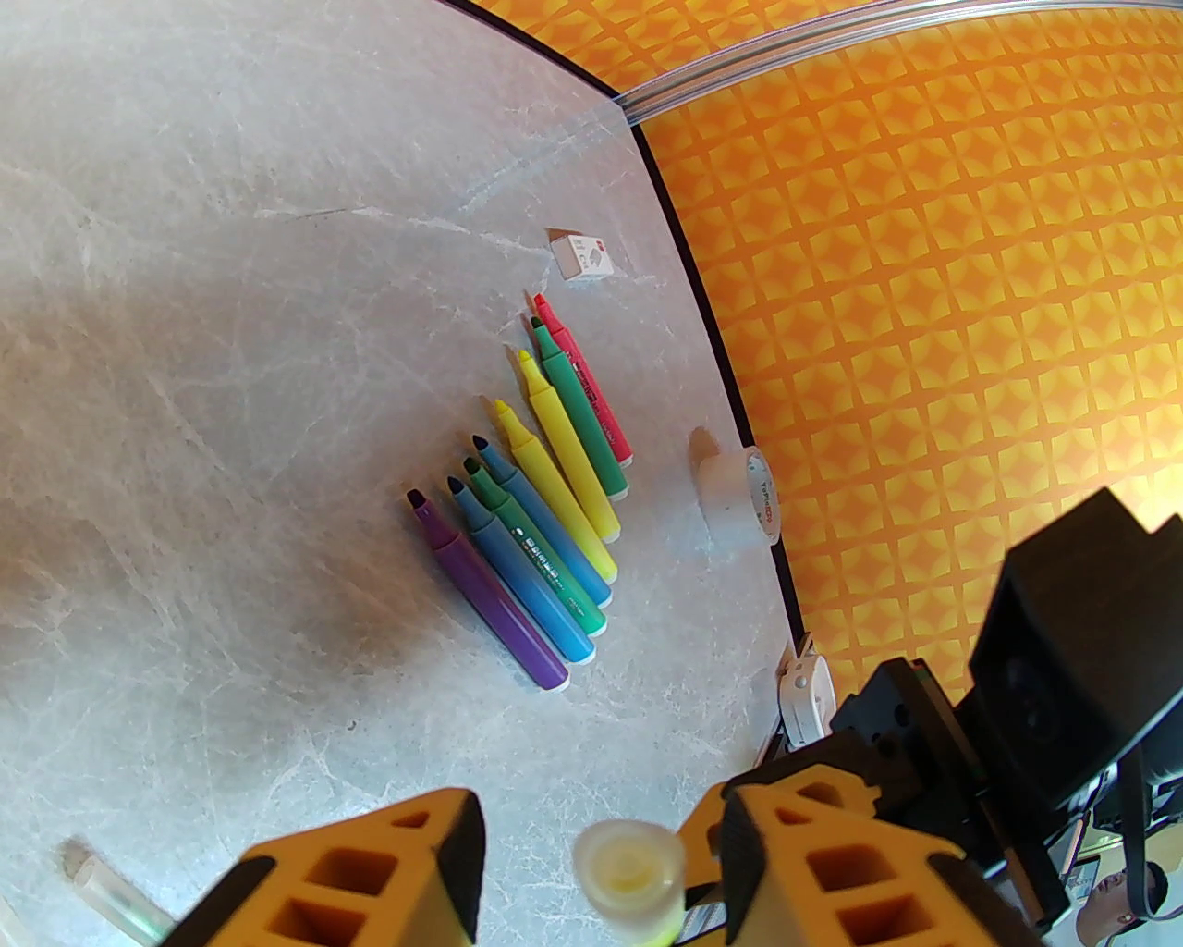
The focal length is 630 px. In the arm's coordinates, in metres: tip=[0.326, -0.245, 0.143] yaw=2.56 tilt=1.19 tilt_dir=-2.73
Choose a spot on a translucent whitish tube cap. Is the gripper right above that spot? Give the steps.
Translucent whitish tube cap: pixel (651, 903)
Where the gripper would land: (220, 744)
Error right in the picture ~ 0.040 m
Error up in the picture ~ -0.030 m
Picture right, in the arm's axes = (cos(yaw), sin(yaw)) = (cos(2.56), sin(2.56)) = (-0.836, 0.549)
Picture up, in the arm's axes = (-sin(yaw), cos(yaw)) = (-0.549, -0.836)
Move = error right * picture right + error up * picture up = 0.040 * (-0.836, 0.549) + (-0.030) * (-0.549, -0.836) = (-0.017, 0.047) m
New position = tip + move = (0.326, -0.245) + (-0.017, 0.047) = (0.309, -0.198) m
Distance to move = sqrt((-0.017)**2 + 0.047**2) = 0.050 m
Lined up (within 0.02 m)? 0.050 >= 0.02, so no
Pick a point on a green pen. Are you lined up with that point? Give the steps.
Green pen: pixel (491, 495)
Where the gripper would land: (220, 744)
Error right in the picture ~ 0.110 m
Error up in the picture ~ 0.122 m
Picture right, in the arm's axes = (cos(yaw), sin(yaw)) = (cos(2.56), sin(2.56)) = (-0.836, 0.549)
Picture up, in the arm's axes = (-sin(yaw), cos(yaw)) = (-0.549, -0.836)
Move = error right * picture right + error up * picture up = 0.110 * (-0.836, 0.549) + 0.122 * (-0.549, -0.836) = (-0.159, -0.042) m
New position = tip + move = (0.326, -0.245) + (-0.159, -0.042) = (0.167, -0.287) m
Distance to move = sqrt((-0.159)**2 + (-0.042)**2) = 0.164 m
Lined up (within 0.02 m)? 0.164 >= 0.02, so no
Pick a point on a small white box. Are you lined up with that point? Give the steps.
Small white box: pixel (580, 254)
Where the gripper would land: (220, 744)
Error right in the picture ~ 0.173 m
Error up in the picture ~ 0.325 m
Picture right, in the arm's axes = (cos(yaw), sin(yaw)) = (cos(2.56), sin(2.56)) = (-0.836, 0.549)
Picture up, in the arm's axes = (-sin(yaw), cos(yaw)) = (-0.549, -0.836)
Move = error right * picture right + error up * picture up = 0.173 * (-0.836, 0.549) + 0.325 * (-0.549, -0.836) = (-0.323, -0.177) m
New position = tip + move = (0.326, -0.245) + (-0.323, -0.177) = (0.003, -0.422) m
Distance to move = sqrt((-0.323)**2 + (-0.177)**2) = 0.368 m
Lined up (within 0.02 m)? 0.368 >= 0.02, so no
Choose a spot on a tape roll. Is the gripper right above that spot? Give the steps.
Tape roll: pixel (737, 491)
Where the gripper would land: (220, 744)
Error right in the picture ~ 0.376 m
Error up in the picture ~ 0.215 m
Picture right, in the arm's axes = (cos(yaw), sin(yaw)) = (cos(2.56), sin(2.56)) = (-0.836, 0.549)
Picture up, in the arm's axes = (-sin(yaw), cos(yaw)) = (-0.549, -0.836)
Move = error right * picture right + error up * picture up = 0.376 * (-0.836, 0.549) + 0.215 * (-0.549, -0.836) = (-0.432, 0.027) m
New position = tip + move = (0.326, -0.245) + (-0.432, 0.027) = (-0.106, -0.218) m
Distance to move = sqrt((-0.432)**2 + 0.027**2) = 0.433 m
Lined up (within 0.02 m)? 0.433 >= 0.02, so no
